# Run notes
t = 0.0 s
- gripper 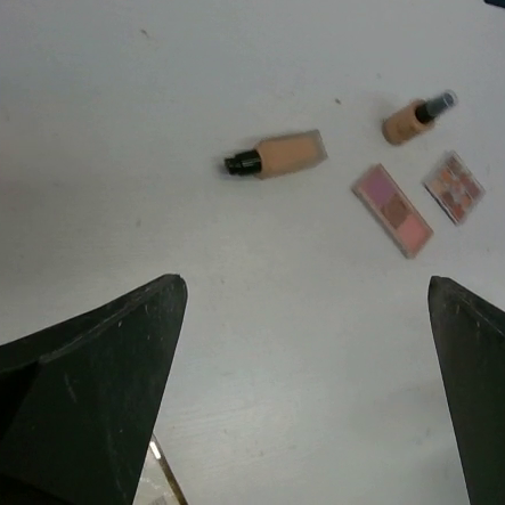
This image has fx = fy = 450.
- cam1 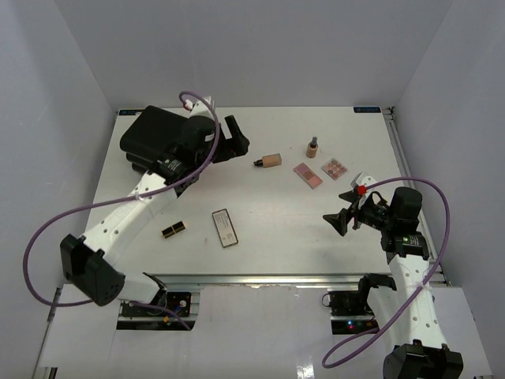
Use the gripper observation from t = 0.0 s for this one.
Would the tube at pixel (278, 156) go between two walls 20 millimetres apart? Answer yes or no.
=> no
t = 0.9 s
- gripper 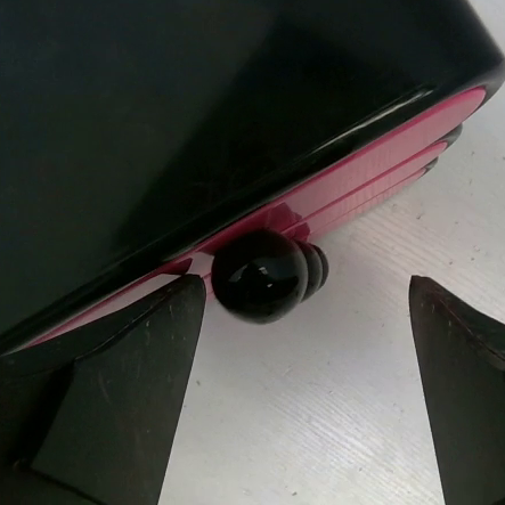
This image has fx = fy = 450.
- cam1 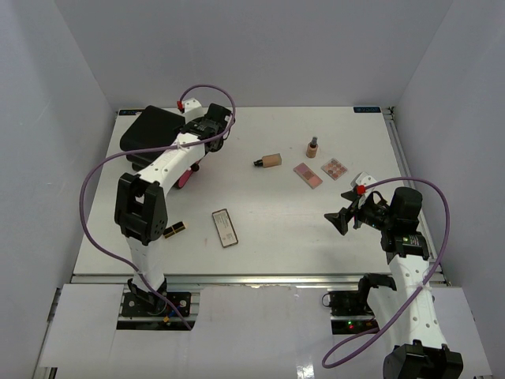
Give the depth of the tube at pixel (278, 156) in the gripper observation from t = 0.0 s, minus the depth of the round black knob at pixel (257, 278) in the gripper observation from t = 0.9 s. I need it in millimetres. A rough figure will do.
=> 289 millimetres
